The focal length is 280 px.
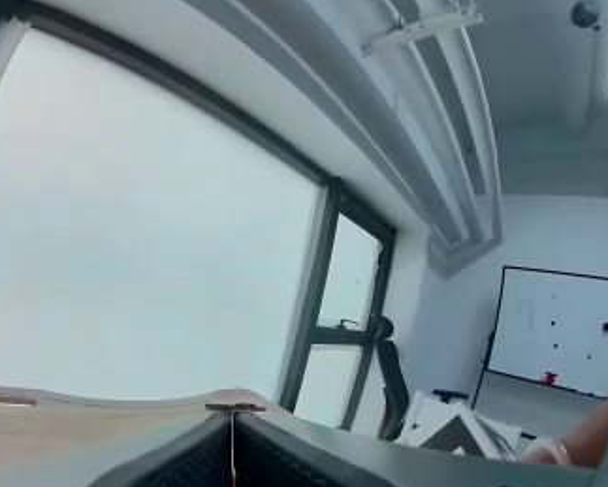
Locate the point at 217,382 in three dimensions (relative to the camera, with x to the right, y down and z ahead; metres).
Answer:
(-0.355, 0.607, 1.099)

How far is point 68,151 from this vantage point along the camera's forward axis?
0.653 meters

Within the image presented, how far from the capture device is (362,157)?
4.420 ft

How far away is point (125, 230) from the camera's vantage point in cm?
79.9

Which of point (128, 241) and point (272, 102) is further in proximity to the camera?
point (272, 102)

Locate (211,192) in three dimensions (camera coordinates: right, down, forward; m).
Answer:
(-0.351, -0.206, 1.070)

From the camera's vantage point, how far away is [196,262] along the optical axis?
1017mm

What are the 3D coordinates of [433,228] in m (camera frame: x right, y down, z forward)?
(1.054, -0.133, 2.344)

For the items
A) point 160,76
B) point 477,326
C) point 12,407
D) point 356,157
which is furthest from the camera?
point 477,326

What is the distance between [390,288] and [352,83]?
1502mm

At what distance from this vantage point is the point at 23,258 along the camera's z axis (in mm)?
549

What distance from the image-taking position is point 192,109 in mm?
999

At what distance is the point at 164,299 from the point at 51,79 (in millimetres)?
834

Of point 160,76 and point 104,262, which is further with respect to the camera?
point 160,76

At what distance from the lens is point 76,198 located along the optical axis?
0.675 metres

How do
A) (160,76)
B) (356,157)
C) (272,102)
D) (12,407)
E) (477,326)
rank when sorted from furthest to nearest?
(477,326) → (356,157) → (272,102) → (160,76) → (12,407)

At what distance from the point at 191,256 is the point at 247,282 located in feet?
1.023

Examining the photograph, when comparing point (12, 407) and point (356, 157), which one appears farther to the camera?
point (356, 157)

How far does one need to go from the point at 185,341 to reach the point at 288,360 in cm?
64.7

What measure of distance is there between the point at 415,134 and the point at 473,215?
1.207 m

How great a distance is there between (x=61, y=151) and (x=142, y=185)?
11.13 inches

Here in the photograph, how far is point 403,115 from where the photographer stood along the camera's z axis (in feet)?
4.395

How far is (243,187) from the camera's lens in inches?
47.26
